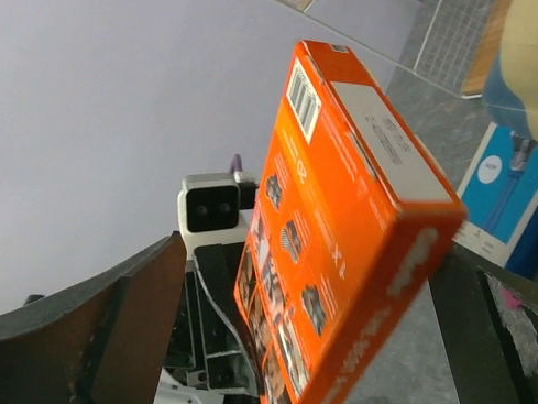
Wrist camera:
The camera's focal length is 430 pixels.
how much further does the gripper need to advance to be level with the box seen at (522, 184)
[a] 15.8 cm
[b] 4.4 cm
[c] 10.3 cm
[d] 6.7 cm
[a] 15.8 cm
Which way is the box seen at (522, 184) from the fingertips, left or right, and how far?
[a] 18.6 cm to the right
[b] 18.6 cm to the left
[a] 18.6 cm to the right
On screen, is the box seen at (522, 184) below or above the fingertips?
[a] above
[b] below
[a] above
